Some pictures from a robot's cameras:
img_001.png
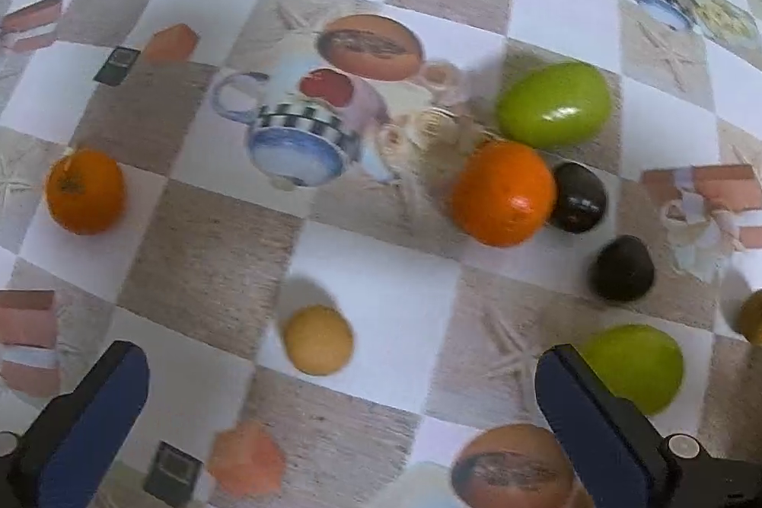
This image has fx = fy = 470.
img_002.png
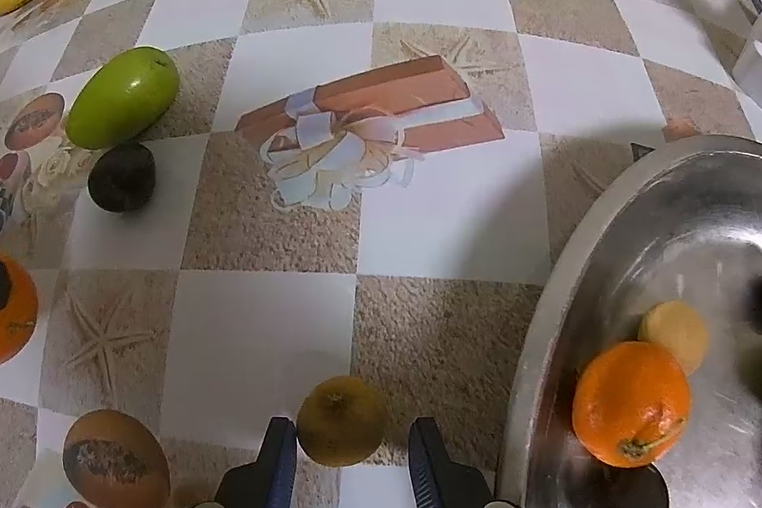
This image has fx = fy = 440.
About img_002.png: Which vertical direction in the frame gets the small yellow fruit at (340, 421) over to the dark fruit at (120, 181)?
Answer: up
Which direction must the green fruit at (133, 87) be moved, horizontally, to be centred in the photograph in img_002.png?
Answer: right
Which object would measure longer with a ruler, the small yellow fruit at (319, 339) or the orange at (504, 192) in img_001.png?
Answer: orange
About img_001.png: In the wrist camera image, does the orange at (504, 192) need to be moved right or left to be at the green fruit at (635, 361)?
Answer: right
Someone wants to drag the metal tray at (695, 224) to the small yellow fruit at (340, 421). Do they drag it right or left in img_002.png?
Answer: left
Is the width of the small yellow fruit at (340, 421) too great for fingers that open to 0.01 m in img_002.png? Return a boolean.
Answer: true
